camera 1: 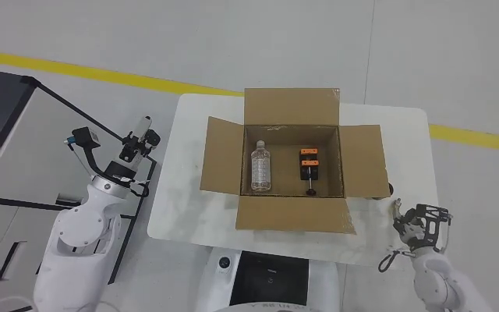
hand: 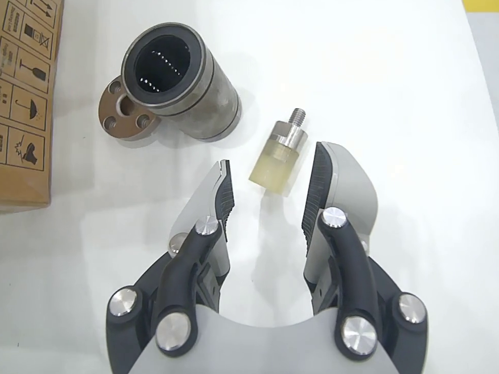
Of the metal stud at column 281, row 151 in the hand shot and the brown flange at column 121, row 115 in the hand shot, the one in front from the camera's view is the metal stud.
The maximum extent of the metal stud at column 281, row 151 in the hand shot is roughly 6.0 cm.
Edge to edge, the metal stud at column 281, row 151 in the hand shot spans 2.4 cm.
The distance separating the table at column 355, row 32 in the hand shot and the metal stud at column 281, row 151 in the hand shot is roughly 11.6 cm.
